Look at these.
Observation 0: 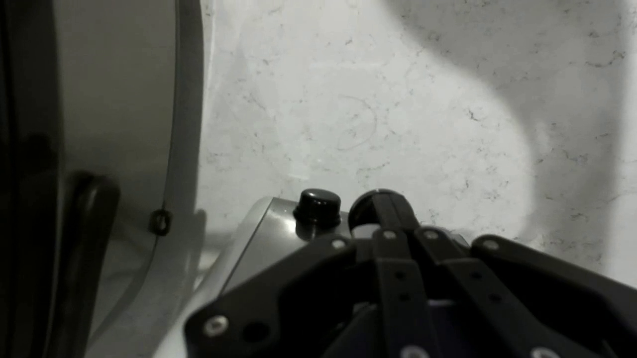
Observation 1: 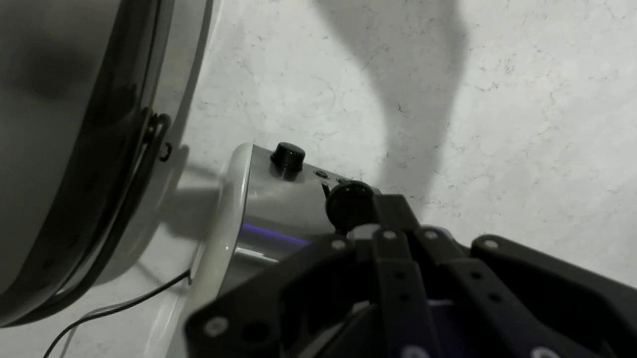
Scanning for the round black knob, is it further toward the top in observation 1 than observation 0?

Yes

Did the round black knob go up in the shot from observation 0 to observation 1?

Yes

